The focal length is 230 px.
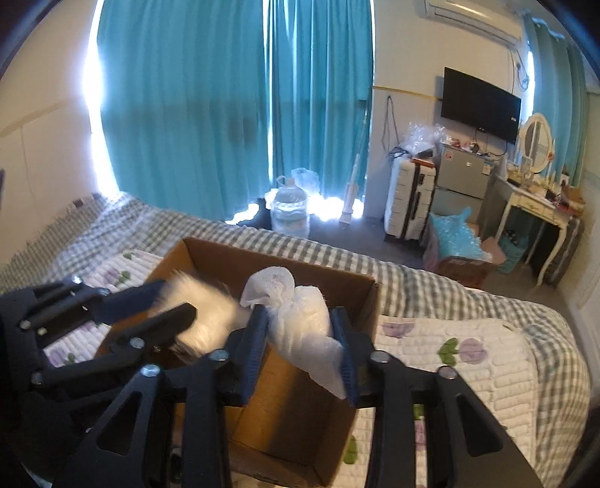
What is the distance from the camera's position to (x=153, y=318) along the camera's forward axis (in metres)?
0.104

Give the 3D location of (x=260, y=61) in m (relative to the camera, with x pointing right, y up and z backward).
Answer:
(-0.333, 1.633, -1.465)

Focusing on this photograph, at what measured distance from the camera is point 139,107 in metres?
0.767

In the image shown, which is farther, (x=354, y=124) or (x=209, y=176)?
(x=354, y=124)

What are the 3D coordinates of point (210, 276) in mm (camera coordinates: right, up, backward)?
(-111, -31, -275)

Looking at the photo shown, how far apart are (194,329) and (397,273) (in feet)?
1.123

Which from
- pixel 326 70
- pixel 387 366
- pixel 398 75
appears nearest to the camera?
pixel 387 366

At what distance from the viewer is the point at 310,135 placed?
74.37 inches

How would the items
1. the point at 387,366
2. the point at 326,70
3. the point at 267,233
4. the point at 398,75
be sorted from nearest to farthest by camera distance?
1. the point at 387,366
2. the point at 267,233
3. the point at 398,75
4. the point at 326,70

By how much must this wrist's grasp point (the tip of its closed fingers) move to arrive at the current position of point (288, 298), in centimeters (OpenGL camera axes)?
(-0.7, 1.2, 0.7)

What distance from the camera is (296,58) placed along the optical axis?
1500 mm

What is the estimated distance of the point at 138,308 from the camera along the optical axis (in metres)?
0.119

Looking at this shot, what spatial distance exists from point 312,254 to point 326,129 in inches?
69.46

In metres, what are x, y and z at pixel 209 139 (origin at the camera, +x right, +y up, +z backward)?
(-0.593, 0.741, -1.321)

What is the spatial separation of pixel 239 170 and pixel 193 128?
0.599m

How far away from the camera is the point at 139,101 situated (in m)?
0.749

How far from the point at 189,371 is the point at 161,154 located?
1.319m

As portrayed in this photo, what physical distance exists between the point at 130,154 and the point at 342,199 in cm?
173.4

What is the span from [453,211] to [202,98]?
183.6 centimetres

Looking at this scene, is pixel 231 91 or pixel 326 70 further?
pixel 326 70

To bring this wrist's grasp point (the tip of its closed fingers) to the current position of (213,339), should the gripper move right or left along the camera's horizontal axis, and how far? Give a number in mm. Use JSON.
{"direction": "left", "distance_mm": 52}

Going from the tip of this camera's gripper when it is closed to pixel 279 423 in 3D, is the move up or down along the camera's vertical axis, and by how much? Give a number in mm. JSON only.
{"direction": "down", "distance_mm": 143}

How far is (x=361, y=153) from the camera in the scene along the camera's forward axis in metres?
1.846

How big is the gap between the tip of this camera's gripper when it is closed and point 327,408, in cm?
15.3

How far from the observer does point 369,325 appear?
7.37 inches

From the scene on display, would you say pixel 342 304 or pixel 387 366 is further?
pixel 342 304

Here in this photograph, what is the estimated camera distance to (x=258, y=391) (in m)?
0.223
